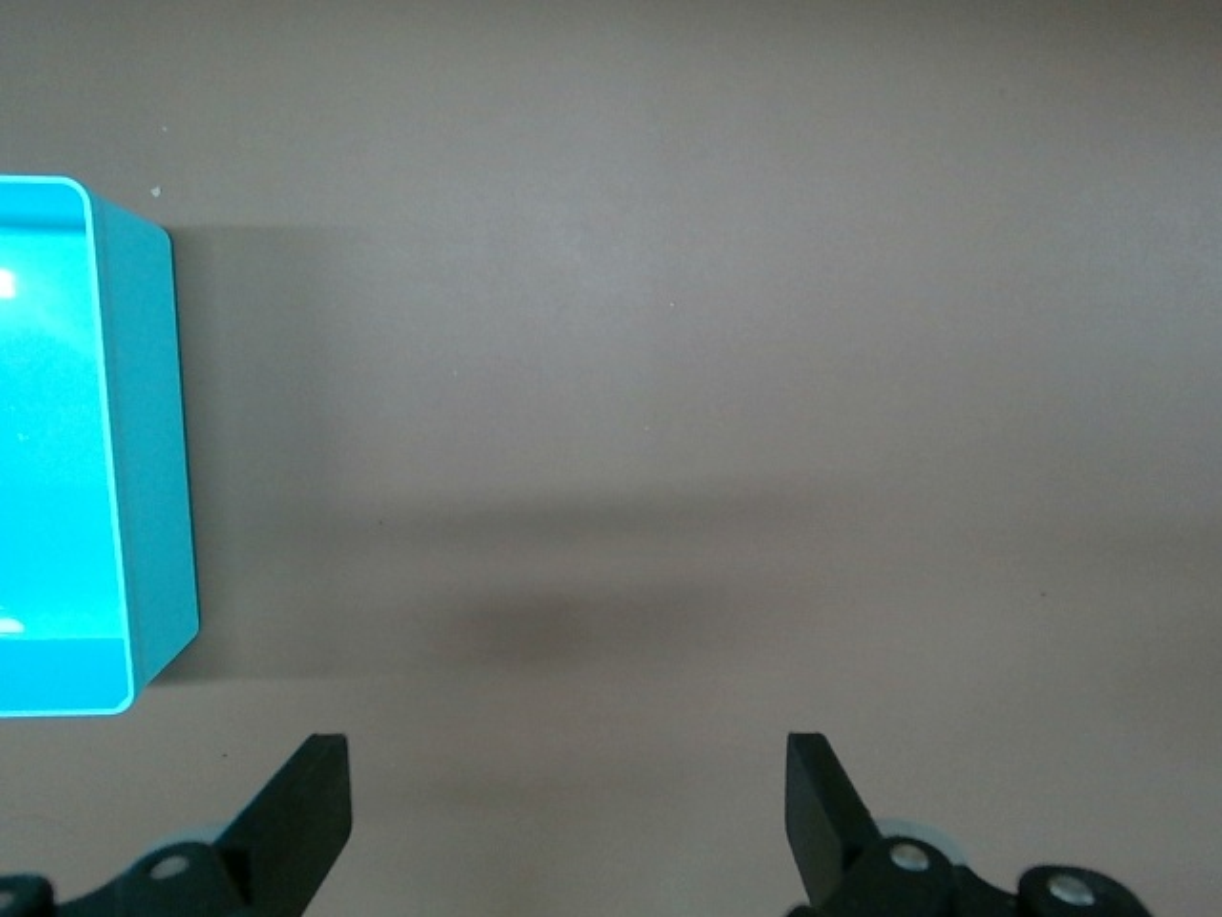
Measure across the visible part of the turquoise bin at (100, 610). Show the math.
True span ≈ 31.7 cm
Edge pixels: (99, 199), (99, 713)
Span in the image = 713 − 199 = 514 px
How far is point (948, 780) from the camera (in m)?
0.617
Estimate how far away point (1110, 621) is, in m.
0.601
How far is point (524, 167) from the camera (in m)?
0.518
